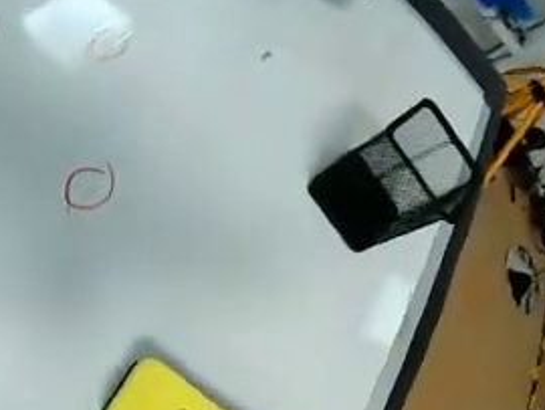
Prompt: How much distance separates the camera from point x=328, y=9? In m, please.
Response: Approximately 0.45 m.

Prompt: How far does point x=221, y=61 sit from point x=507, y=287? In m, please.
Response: Approximately 1.97 m.

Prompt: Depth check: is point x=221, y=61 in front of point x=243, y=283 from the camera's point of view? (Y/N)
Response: N.

